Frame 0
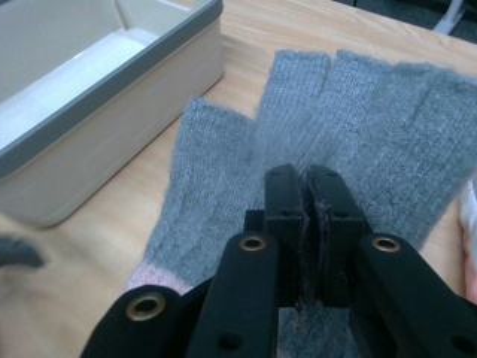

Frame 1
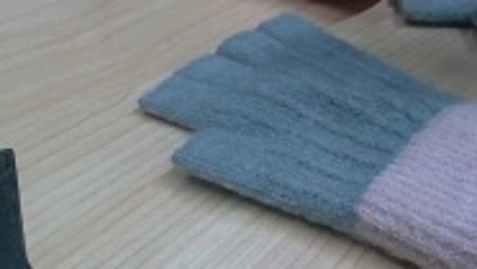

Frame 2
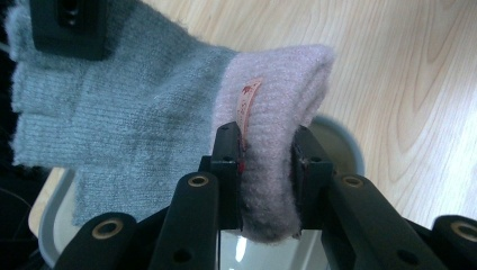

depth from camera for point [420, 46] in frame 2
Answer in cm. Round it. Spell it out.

twenty-three centimetres

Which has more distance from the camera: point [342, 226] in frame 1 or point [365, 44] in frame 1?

point [365, 44] in frame 1

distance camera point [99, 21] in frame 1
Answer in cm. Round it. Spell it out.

thirty centimetres

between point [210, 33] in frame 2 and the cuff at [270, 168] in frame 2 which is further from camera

point [210, 33] in frame 2

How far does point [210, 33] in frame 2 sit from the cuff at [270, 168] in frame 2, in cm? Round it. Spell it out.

thirty-two centimetres

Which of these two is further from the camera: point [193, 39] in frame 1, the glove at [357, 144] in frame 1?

point [193, 39] in frame 1

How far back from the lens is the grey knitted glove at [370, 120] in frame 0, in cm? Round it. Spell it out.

eleven centimetres

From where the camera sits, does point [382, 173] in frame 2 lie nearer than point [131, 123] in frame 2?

nope

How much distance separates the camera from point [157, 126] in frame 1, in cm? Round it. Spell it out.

twenty-two centimetres

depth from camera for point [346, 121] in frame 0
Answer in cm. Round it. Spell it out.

twelve centimetres

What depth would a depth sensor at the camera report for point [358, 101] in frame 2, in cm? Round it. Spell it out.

twenty-four centimetres

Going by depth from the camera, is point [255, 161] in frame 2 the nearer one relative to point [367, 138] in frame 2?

yep

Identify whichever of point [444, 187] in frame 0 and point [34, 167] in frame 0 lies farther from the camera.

point [34, 167] in frame 0

